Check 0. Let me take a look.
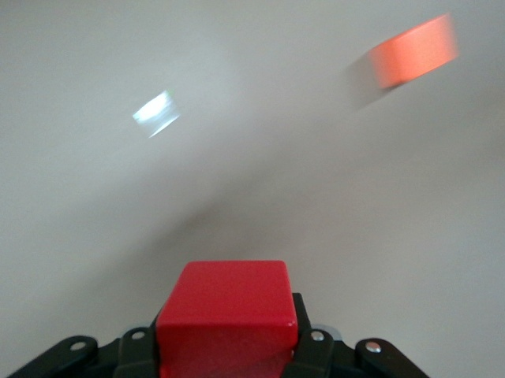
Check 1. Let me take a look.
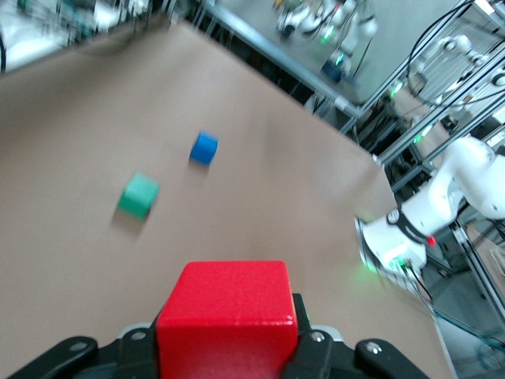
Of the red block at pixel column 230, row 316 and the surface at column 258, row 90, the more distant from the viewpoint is the surface at column 258, row 90.
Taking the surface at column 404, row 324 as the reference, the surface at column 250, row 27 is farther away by 1031 millimeters.
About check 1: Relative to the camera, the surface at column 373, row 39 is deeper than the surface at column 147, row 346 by 2241 millimeters.
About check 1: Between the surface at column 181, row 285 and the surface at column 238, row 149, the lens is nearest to the surface at column 181, row 285.
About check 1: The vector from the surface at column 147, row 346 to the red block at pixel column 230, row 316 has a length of 33 millimeters.
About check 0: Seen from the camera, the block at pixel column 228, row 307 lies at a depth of 107 millimeters.
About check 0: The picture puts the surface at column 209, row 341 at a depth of 102 millimeters.
